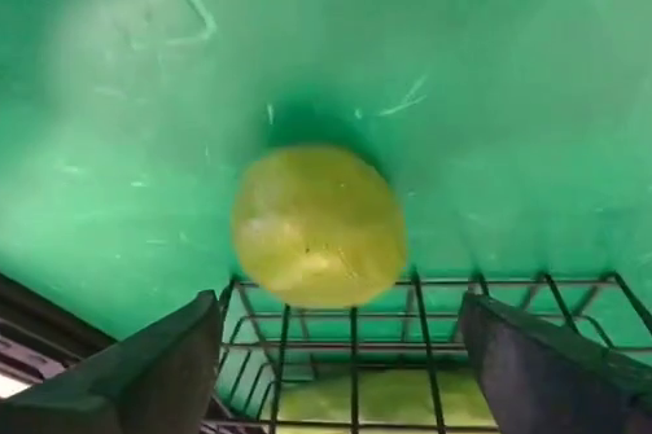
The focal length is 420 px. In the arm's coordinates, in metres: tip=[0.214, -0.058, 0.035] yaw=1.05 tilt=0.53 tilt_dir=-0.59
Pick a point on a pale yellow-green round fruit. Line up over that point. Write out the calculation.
Pale yellow-green round fruit: pixel (318, 227)
Spot straight below the gripper: (343, 279)
Error right in the image ≈ -0.007 m
Error up in the image ≈ 0.016 m
Image right, in the arm's axes = (cos(yaw), sin(yaw)) = (cos(1.05), sin(1.05)) = (0.498, 0.867)
Image up, in the arm's axes = (-sin(yaw), cos(yaw)) = (-0.867, 0.498)
Move = error right × image right + error up × image up = -0.007 × (0.498, 0.867) + 0.016 × (-0.867, 0.498) = (-0.017, 0.002) m
Target = tip + move = (0.214, -0.058) + (-0.017, 0.002) = (0.197, -0.056) m
Distance to move = √((-0.017)² + 0.002²) = 0.017 m
Lined up before the move (within 0.02 m)? 0.017 < 0.02, so yes
